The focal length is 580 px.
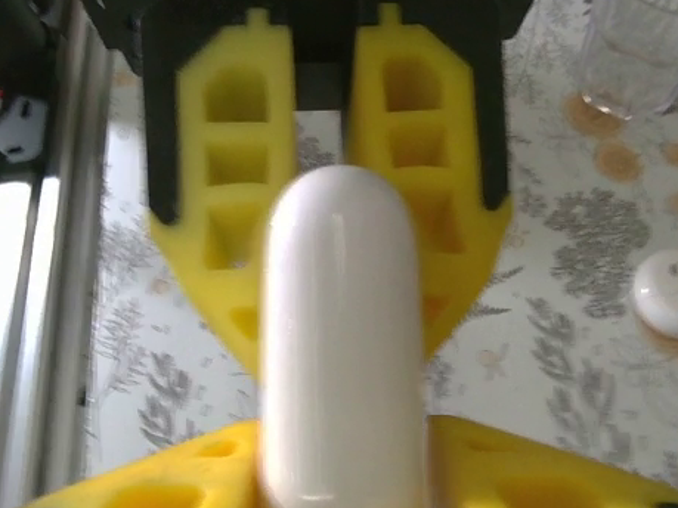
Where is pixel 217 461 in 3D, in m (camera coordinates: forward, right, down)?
(0.076, -0.016, 0.027)

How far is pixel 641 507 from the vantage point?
6.3 centimetres

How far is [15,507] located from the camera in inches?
10.65

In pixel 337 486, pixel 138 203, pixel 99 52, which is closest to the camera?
pixel 337 486

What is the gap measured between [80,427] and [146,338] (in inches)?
2.07

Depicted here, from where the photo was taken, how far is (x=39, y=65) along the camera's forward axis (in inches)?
15.38

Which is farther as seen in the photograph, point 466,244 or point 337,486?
point 466,244

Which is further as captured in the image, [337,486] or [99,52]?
[99,52]

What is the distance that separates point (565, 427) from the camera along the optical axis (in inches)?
11.08

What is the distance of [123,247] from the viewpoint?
33.8 cm

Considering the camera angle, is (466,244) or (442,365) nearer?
(466,244)

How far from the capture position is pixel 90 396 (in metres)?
0.297

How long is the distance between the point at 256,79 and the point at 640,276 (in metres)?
0.270

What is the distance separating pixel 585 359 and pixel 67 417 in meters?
0.264

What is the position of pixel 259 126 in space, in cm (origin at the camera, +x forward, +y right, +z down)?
(9.6, -1.3, -2.2)

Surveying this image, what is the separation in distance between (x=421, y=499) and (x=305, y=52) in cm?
8.4

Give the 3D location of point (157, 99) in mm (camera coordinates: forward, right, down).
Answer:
(96, -30, -26)

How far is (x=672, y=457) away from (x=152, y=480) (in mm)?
279

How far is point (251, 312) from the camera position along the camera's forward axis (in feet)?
0.320

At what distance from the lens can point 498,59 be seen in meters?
0.099

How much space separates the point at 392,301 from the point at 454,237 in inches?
1.29

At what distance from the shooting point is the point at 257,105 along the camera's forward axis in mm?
101

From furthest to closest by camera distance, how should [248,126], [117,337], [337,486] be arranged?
[117,337] > [248,126] > [337,486]
